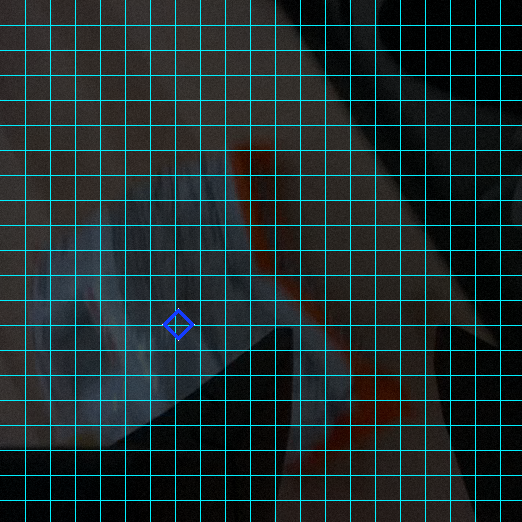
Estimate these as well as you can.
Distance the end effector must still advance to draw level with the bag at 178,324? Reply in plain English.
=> 0.034m or so.
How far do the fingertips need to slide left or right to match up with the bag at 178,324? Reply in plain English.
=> 0.054m to the left to line up with the bag at 178,324.
